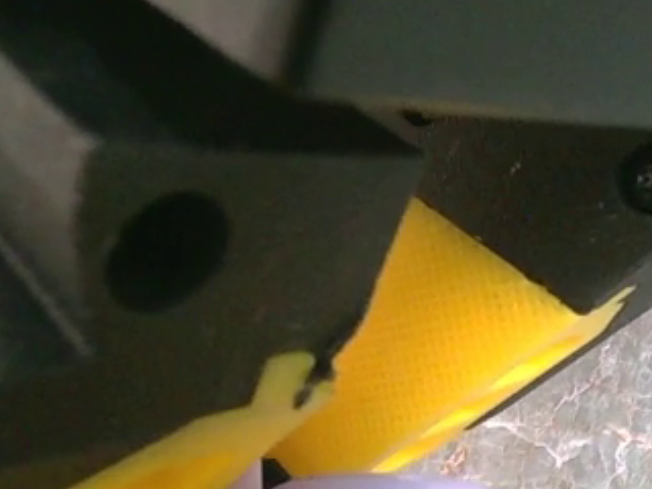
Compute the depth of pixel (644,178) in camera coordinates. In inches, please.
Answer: It's roughly 2.7 in from the lens.
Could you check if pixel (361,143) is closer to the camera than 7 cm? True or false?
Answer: true
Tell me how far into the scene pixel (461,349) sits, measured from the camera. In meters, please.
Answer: Its depth is about 0.083 m.
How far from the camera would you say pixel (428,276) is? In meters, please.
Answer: 0.084 m, roughly.
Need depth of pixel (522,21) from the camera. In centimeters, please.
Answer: It's about 3.3 cm away.
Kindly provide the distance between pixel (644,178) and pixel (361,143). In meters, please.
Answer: ~0.040 m
